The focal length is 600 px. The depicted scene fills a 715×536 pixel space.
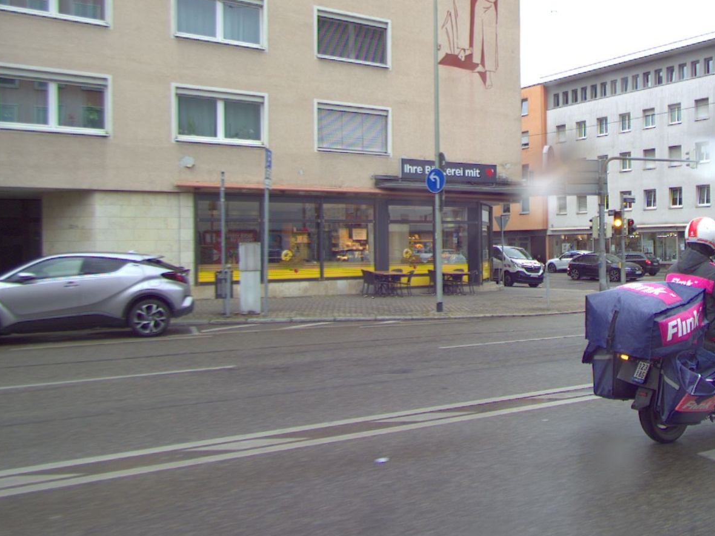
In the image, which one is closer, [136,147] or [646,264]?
[646,264]

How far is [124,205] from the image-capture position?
55.9 ft

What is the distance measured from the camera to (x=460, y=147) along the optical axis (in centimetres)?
2072

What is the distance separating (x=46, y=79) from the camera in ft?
53.5

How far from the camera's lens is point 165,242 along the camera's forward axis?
17.4 m

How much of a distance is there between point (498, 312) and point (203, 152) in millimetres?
9378

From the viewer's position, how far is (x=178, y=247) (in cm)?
1754

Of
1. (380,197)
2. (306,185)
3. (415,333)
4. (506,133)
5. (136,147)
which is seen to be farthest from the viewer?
(506,133)

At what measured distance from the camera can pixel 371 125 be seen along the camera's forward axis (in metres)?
19.6

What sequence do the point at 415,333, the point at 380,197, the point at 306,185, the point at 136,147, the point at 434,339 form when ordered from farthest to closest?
the point at 380,197, the point at 306,185, the point at 136,147, the point at 415,333, the point at 434,339

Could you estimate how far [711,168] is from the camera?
125 feet

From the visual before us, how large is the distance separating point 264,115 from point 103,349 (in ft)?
33.3

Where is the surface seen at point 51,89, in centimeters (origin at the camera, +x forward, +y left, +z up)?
(1647, 774, 444)

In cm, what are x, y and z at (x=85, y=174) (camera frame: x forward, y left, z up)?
(1657, 693, 237)

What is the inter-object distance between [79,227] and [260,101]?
232 inches

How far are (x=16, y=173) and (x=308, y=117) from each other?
7.64 m

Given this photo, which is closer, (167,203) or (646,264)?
(646,264)

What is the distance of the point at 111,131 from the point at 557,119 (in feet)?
132

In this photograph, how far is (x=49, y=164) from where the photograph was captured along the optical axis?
16.3 metres

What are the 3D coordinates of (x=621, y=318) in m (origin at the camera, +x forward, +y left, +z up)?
(3.73, -1.74, -0.33)

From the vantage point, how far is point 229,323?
13.2 meters

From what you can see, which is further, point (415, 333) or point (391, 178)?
point (391, 178)

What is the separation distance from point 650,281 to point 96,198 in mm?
15619
